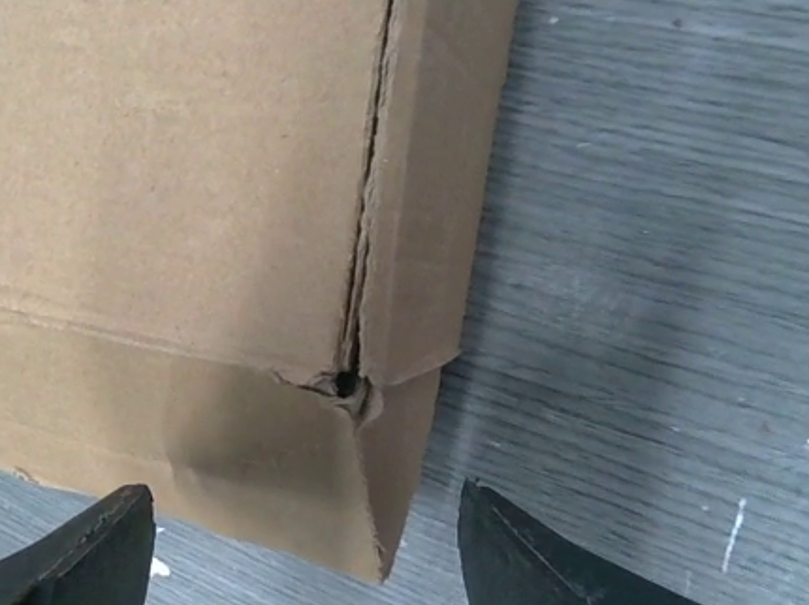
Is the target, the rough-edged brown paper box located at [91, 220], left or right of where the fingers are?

left

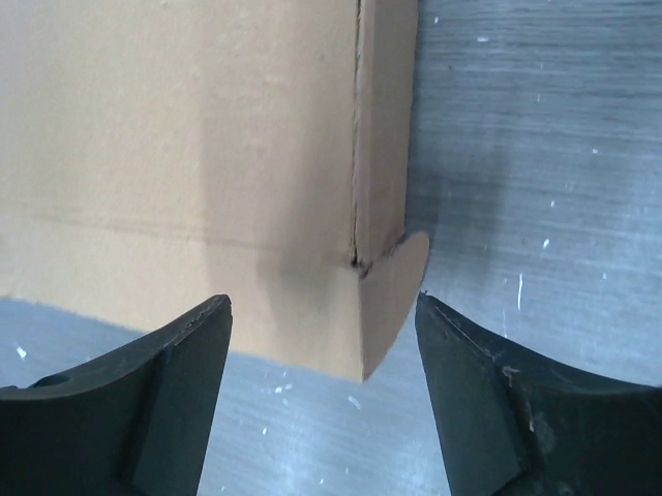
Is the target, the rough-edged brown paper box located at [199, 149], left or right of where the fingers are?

left

